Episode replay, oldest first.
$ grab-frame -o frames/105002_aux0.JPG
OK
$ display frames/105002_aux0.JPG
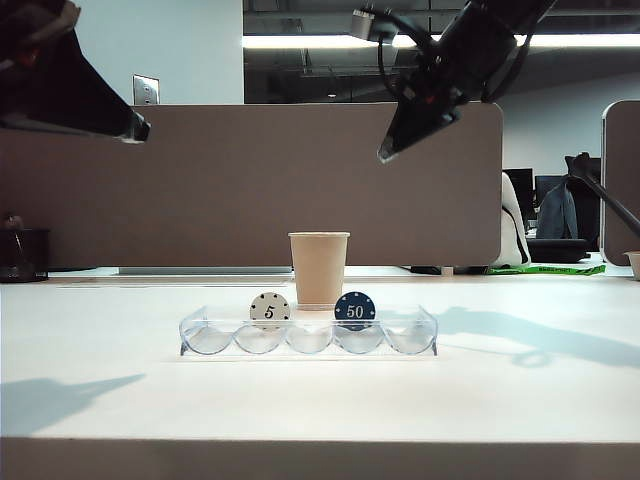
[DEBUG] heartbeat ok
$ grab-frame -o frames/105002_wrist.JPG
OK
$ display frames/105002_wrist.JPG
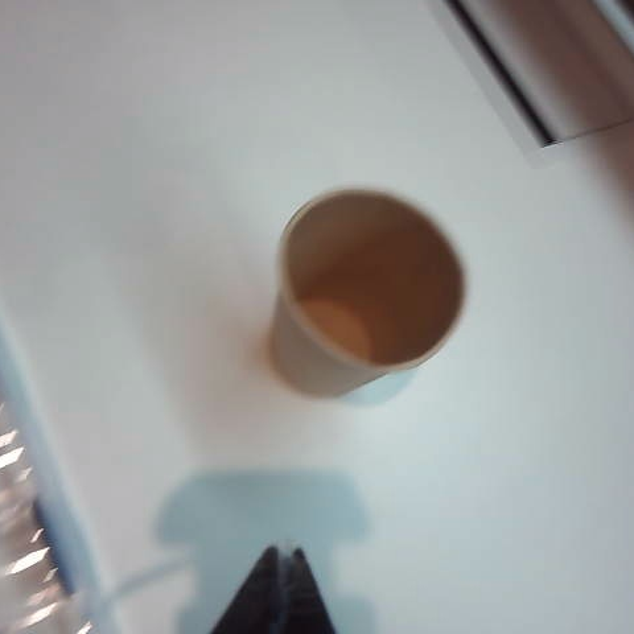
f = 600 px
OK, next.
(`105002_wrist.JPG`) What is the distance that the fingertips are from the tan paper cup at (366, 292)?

20.9 centimetres.

